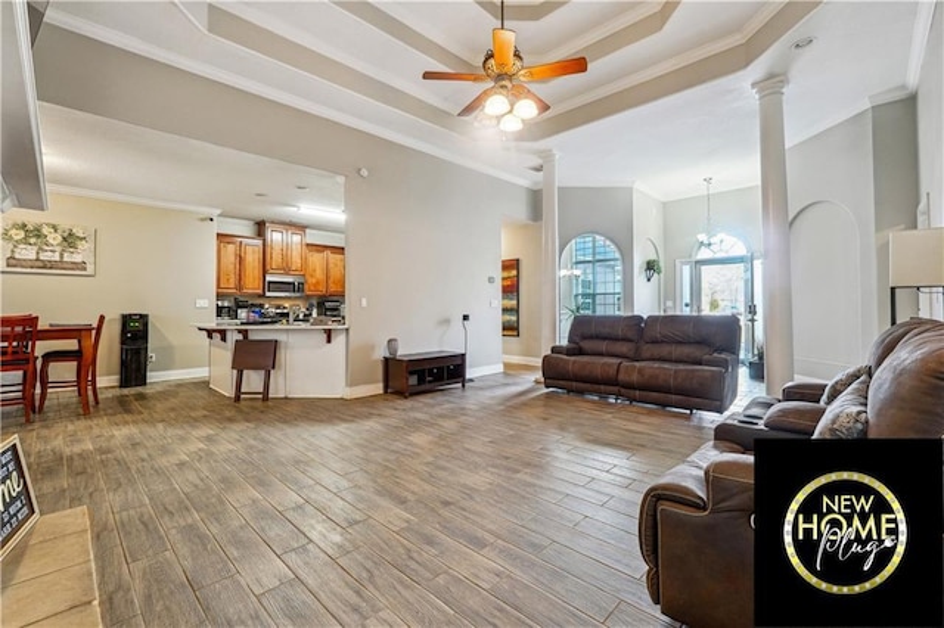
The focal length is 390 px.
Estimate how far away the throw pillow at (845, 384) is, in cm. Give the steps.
Endpoints: (819, 402), (868, 365)
Actual size ≈ 32.4 cm
Size in the image = √((868 − 819)² + (402 − 365)²) = 61 px
Depth = focal length × actual size / size in the image = 390 × 32.4 / 61 = 207.1 cm
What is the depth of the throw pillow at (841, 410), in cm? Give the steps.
Endpoints: (864, 374), (864, 436)
Actual size ≈ 21.2 cm
Size in the image = 436 − 374 = 62 px
Depth = focal length × actual size / size in the image = 390 × 21.2 / 62 = 133.4 cm
